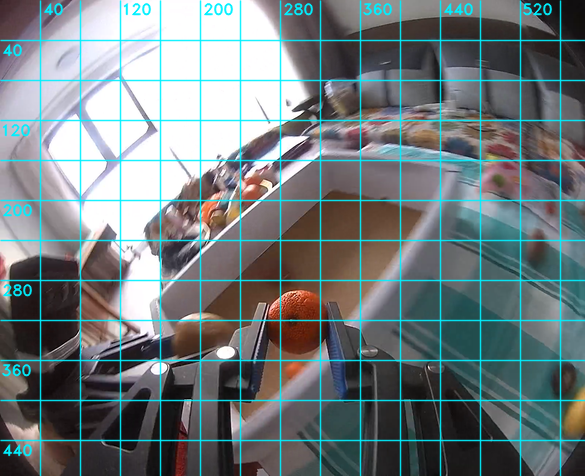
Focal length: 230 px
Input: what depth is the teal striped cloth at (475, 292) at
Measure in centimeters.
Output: roughly 22.7 cm
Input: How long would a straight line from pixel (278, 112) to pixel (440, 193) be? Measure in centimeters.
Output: roughly 343.5 cm
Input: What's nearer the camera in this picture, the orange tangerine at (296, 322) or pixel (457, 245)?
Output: the orange tangerine at (296, 322)
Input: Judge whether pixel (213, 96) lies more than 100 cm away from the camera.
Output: yes
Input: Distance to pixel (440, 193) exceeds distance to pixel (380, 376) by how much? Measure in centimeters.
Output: roughly 17.8 cm
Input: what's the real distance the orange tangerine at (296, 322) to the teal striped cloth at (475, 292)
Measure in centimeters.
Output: roughly 27.2 cm
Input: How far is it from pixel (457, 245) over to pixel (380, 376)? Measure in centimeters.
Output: roughly 32.1 cm
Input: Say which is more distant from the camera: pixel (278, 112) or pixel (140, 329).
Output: pixel (278, 112)
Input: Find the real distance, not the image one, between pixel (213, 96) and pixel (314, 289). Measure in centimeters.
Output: roughly 318.0 cm
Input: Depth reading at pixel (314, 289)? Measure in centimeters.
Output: roughly 34.9 cm
